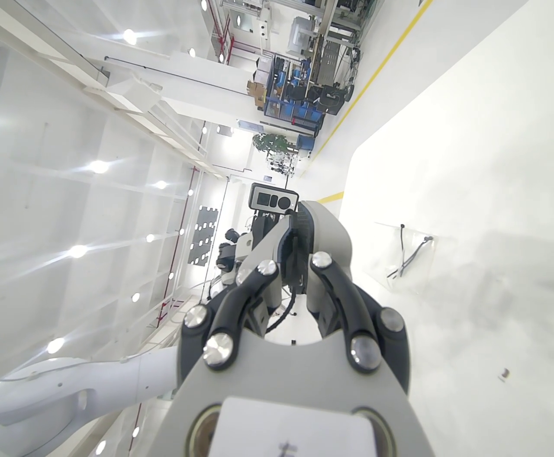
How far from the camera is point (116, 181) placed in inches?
278.67

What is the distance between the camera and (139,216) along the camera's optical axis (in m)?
8.069

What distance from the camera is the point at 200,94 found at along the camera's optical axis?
18.356ft

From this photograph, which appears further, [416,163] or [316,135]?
[316,135]

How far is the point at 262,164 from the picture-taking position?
8.955 meters

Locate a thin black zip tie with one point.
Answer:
(403, 242)

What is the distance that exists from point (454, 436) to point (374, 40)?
3788 mm

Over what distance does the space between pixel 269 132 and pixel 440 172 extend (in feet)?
21.837

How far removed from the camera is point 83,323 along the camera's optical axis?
604.0cm

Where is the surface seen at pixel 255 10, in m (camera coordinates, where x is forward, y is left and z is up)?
(3.273, 0.648, 3.459)

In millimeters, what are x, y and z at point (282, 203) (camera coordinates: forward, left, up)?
(279, 16, 15)

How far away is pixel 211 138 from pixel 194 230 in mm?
4331

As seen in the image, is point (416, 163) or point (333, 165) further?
point (333, 165)

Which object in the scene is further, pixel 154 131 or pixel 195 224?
pixel 195 224

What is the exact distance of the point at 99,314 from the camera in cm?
657.1

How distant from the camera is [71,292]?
18.677 ft

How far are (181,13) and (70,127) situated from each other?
6.125 meters

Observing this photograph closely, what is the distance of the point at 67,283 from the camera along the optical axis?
559.1 centimetres
